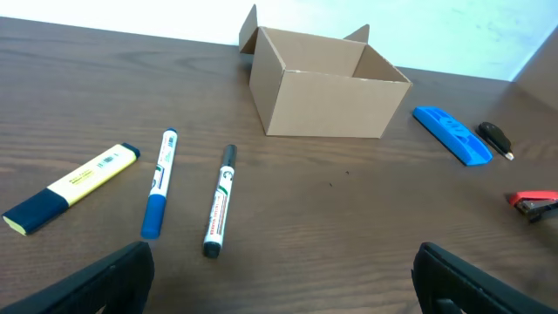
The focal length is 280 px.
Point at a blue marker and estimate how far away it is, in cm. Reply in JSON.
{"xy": [159, 186], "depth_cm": 26.7}
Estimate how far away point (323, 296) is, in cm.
24.1
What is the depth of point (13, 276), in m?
0.199
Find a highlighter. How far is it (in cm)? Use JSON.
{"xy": [49, 203], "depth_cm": 22.8}
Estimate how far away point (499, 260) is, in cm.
32.1
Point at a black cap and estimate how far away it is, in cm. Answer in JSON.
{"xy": [212, 247], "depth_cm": 23.7}
